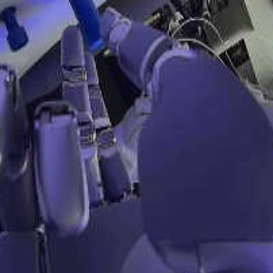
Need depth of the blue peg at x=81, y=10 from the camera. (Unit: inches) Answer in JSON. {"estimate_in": 4.1}
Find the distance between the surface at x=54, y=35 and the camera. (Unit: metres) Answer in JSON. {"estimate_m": 0.184}
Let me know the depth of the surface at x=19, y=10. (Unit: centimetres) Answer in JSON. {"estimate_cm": 9.2}
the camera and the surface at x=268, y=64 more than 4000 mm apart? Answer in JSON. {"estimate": false}
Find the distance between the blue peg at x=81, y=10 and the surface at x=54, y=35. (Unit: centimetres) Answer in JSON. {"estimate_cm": 10.1}
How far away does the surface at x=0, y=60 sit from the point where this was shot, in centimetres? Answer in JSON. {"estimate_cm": 13.5}
